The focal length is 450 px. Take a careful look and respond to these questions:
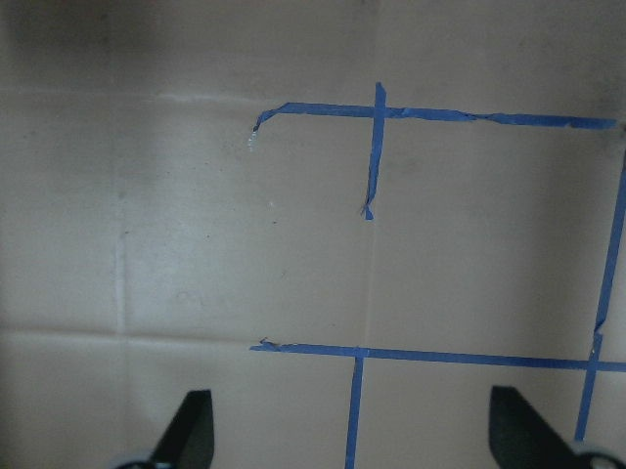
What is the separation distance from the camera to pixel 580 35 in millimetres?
407

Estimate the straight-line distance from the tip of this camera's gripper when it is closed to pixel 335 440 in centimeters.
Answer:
36.6

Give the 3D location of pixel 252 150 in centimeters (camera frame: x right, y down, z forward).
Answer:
(-5.9, -8.0, 43.4)

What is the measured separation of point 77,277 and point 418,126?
1.209 feet

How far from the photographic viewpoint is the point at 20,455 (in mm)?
502

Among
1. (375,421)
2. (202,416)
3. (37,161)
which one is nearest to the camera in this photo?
(202,416)

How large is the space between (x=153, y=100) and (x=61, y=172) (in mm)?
117

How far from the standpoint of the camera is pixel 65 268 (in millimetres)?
460

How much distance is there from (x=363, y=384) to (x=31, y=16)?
18.86 inches

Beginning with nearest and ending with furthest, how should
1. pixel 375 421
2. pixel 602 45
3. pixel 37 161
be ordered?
pixel 602 45, pixel 37 161, pixel 375 421

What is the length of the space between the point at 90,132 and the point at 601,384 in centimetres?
57.2

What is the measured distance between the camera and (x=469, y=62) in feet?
1.358

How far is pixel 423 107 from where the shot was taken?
0.422m

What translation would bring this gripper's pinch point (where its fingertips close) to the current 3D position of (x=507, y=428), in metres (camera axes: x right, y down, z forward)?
(0.044, -0.001, -0.029)

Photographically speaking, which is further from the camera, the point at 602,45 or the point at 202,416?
the point at 602,45

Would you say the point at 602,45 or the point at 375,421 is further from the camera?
the point at 375,421

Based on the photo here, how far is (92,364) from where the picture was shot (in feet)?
1.572

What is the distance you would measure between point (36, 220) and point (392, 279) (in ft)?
1.179

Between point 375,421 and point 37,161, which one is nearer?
point 37,161

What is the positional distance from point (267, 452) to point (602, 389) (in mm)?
359

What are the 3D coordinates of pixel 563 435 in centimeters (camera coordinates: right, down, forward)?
(26.5, 21.4, 48.2)

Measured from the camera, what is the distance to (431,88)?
16.50 inches

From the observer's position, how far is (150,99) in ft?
1.402

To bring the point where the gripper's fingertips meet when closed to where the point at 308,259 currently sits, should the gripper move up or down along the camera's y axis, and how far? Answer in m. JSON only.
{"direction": "up", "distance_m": 0.033}

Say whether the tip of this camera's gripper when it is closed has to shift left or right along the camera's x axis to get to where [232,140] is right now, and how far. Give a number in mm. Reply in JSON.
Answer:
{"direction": "left", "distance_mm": 90}

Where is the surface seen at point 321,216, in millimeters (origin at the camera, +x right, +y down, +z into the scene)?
(6, -18, 443)

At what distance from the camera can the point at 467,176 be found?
0.433 metres
